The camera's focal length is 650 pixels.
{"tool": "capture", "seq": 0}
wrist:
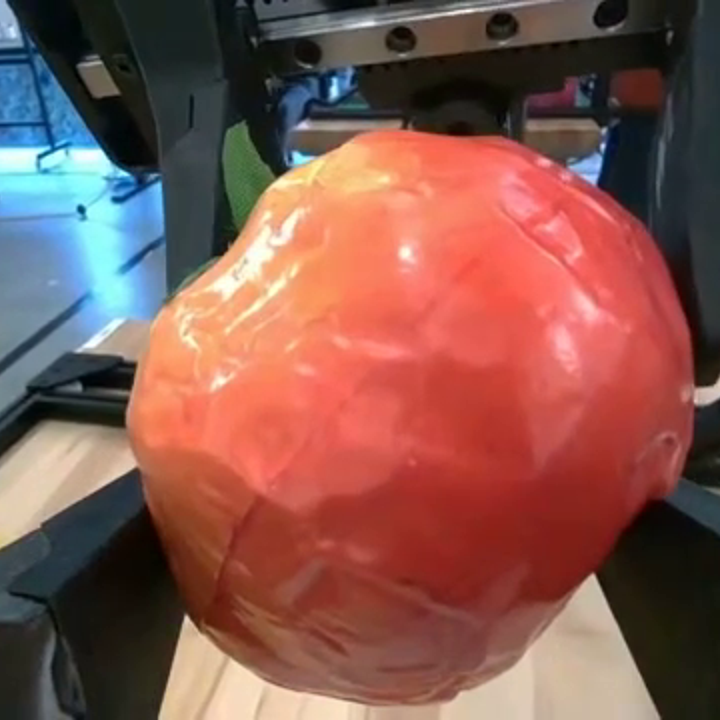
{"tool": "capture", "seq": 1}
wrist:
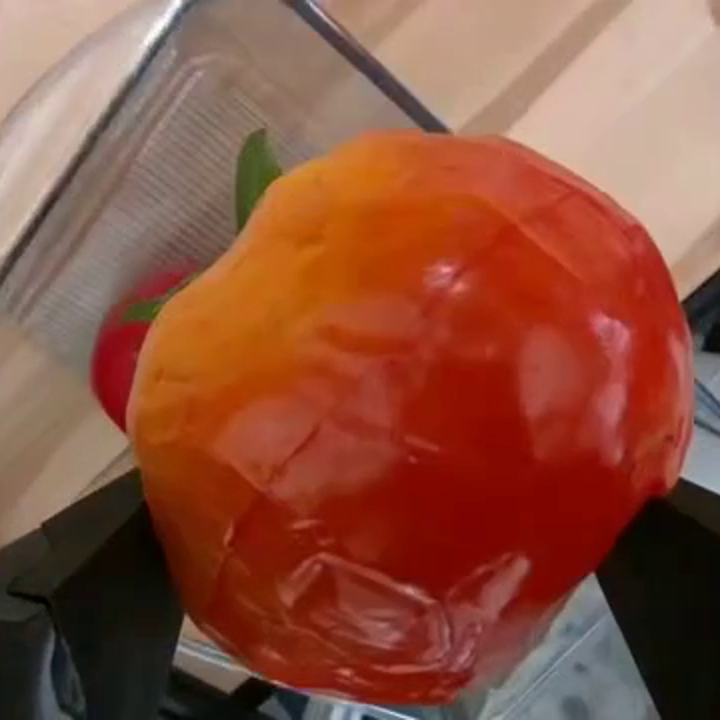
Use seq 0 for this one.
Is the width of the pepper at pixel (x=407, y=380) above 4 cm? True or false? True
